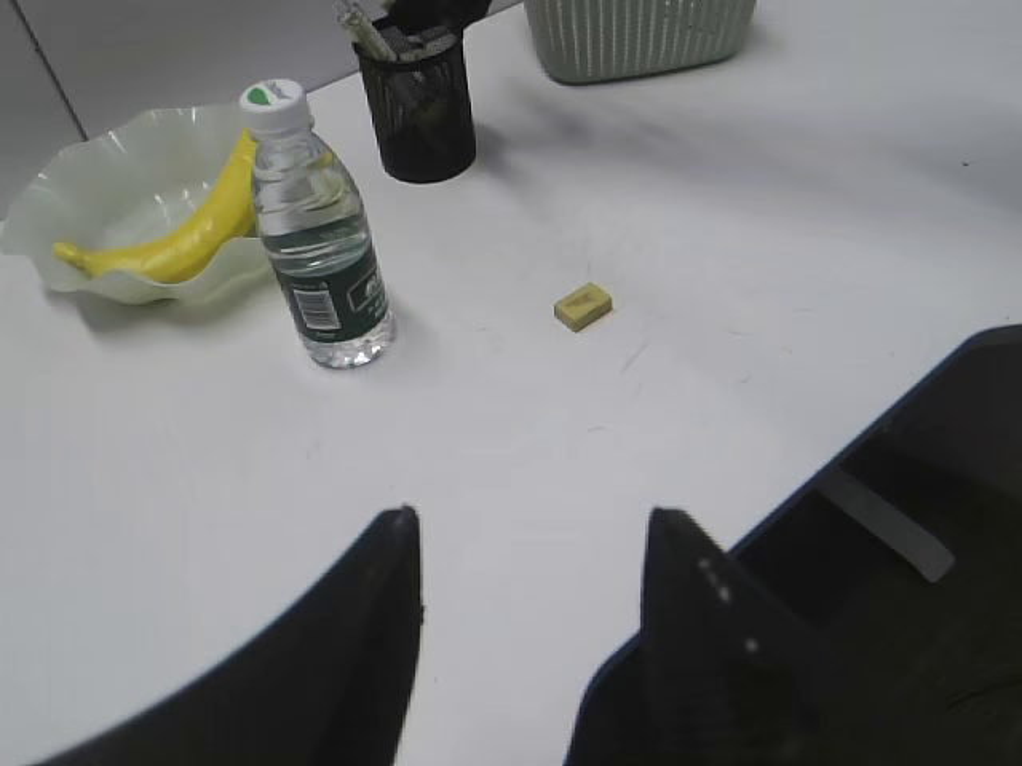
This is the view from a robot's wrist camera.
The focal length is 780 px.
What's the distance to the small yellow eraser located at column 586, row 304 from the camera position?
Maybe 49.3 centimetres.

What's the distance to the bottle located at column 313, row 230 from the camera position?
Maybe 41.4 centimetres.

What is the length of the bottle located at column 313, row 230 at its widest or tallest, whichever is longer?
I'd guess 17.1 centimetres.

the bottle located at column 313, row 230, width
About 5.6 centimetres, judging by the image.

